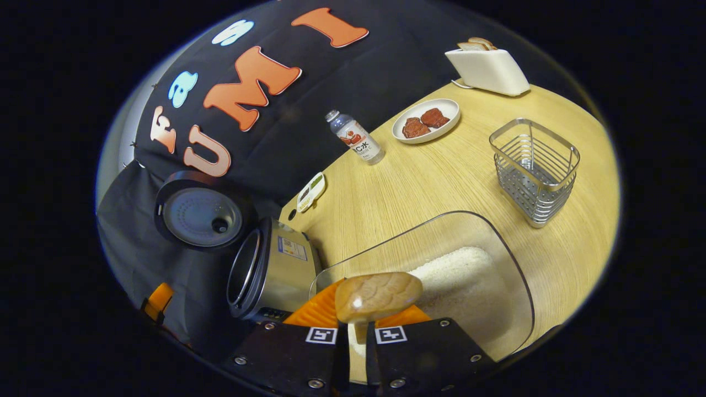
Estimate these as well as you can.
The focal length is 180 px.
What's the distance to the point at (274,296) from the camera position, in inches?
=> About 8 in
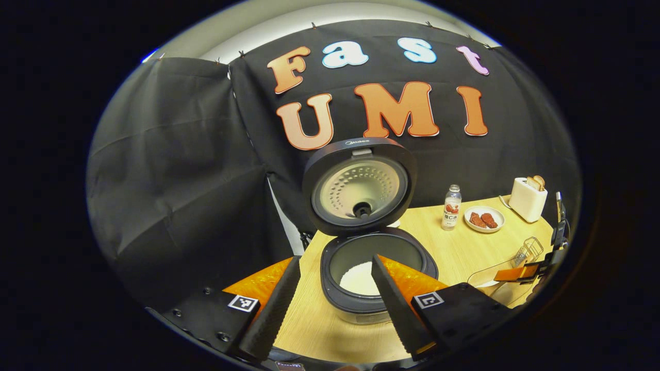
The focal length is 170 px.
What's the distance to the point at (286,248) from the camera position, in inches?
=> About 47 in
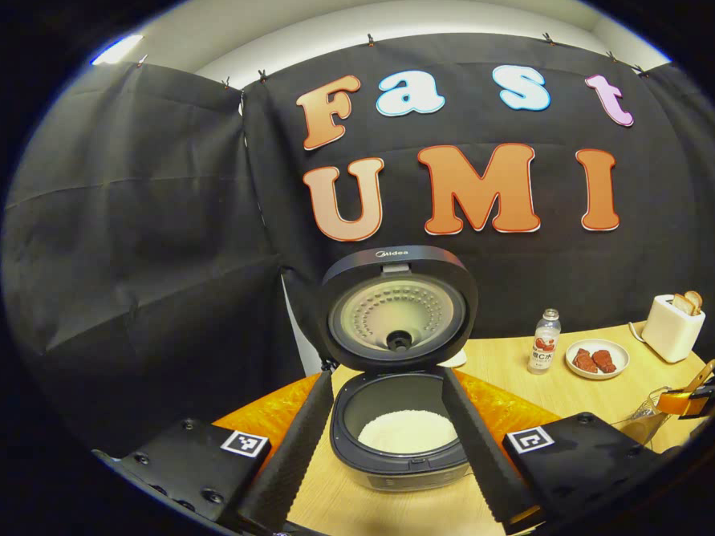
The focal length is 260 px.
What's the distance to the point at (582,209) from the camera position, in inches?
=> About 20 in
